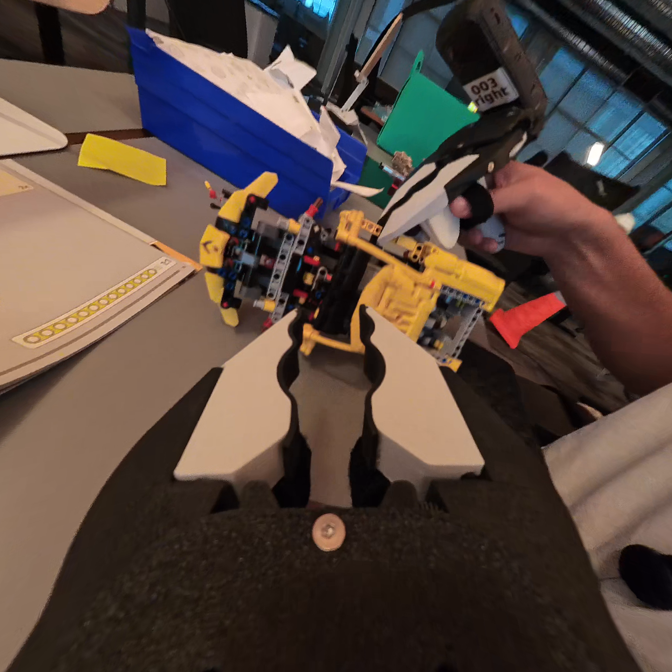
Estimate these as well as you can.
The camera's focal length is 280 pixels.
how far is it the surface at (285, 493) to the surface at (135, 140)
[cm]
46.8 centimetres.
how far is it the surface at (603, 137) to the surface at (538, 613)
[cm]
768.0 centimetres.
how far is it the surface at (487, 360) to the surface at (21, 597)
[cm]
41.7 centimetres.
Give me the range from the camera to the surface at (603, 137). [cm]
497.8 centimetres.
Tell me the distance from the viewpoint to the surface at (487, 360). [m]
0.367 metres.
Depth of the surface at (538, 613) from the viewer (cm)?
4.1 centimetres.
